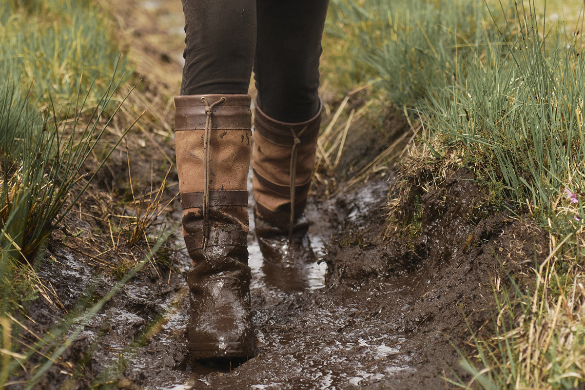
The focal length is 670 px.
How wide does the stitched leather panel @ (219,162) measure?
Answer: 5 inches
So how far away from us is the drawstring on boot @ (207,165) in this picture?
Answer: 45 inches
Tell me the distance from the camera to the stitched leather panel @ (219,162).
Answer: 46 inches
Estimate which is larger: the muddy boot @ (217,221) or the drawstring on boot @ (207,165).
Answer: the muddy boot
